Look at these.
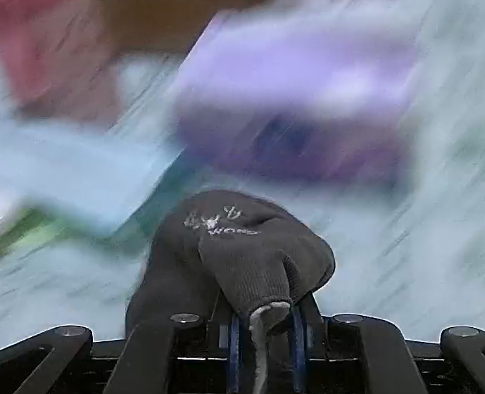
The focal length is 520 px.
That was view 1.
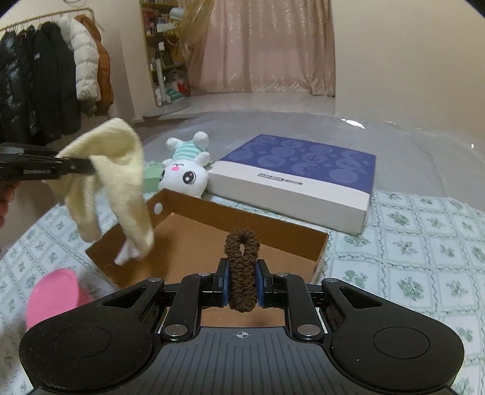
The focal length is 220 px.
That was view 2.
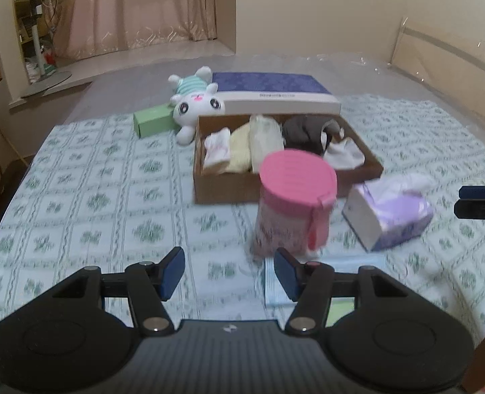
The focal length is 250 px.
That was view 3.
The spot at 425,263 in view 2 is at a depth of 0.289 metres.
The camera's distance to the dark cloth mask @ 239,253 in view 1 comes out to 0.116 metres.
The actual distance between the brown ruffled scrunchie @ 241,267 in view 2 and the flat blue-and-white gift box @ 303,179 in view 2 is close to 0.348 metres.
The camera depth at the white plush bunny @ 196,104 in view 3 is 0.530 metres.
